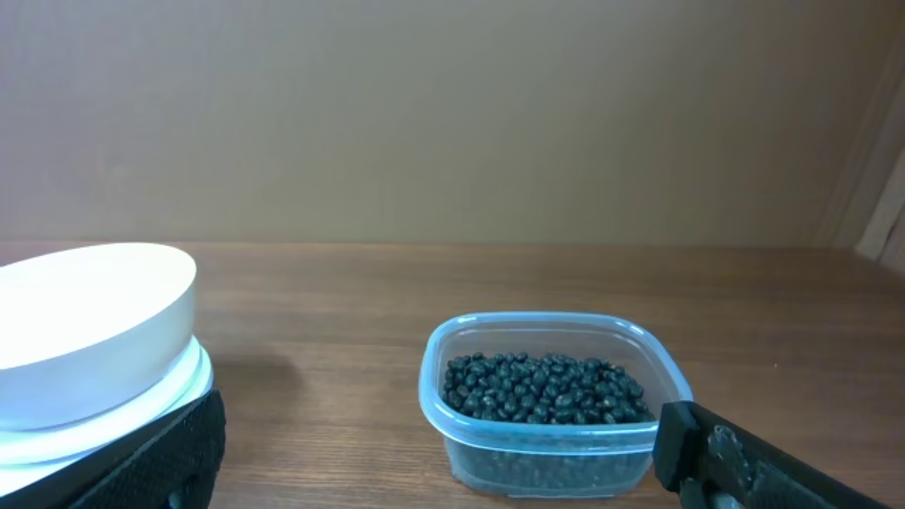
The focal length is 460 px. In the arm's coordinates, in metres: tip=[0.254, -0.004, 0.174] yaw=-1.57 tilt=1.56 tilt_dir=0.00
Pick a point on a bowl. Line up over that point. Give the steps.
Bowl: at (99, 299)
Spot straight below the gripper: below the picture
Error right in the picture ~ -0.295 m
Error up in the picture ~ 0.256 m
Picture right, in the arm's axes = (cos(yaw), sin(yaw)) = (cos(-1.57), sin(-1.57)) = (0.001, -1.000)
Picture up, in the arm's axes = (-sin(yaw), cos(yaw)) = (1.000, 0.001)
Move = error right * picture right + error up * picture up = -0.295 * (0.001, -1.000) + 0.256 * (1.000, 0.001) = (0.256, 0.295) m
New position = tip + move = (0.254, -0.004) + (0.256, 0.295) = (0.510, 0.291) m
Distance to move = sqrt(0.256**2 + 0.295**2) = 0.391 m
Already lined up (within 0.02 m)? 0.391 >= 0.02, so no
